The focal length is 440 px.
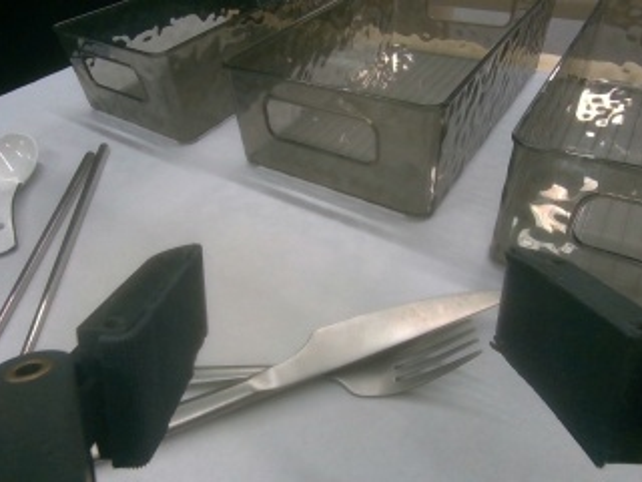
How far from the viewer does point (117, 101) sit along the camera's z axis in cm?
38.7

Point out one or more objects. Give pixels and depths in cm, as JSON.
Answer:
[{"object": "spoon", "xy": [7, 185], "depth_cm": 33.5}]

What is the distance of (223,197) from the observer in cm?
30.7

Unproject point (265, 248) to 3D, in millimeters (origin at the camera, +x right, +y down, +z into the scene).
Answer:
(-34, 4, 267)

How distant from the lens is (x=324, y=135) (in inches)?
10.68

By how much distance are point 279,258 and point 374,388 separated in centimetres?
9.8

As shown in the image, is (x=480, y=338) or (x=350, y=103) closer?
(x=480, y=338)

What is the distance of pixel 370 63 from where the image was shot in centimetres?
44.3

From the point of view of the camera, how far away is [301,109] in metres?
0.266

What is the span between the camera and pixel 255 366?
0.682 feet

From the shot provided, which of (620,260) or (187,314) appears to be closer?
(187,314)

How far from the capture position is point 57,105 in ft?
1.434

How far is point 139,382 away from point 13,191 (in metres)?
0.339

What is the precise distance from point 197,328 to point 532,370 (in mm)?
69

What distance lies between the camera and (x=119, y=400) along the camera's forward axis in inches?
2.64

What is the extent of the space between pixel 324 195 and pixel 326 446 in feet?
0.544

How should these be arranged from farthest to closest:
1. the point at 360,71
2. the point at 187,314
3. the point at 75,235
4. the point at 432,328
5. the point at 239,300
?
the point at 360,71, the point at 75,235, the point at 239,300, the point at 432,328, the point at 187,314

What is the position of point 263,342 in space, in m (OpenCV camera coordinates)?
(-0.029, 0.051, 0.218)
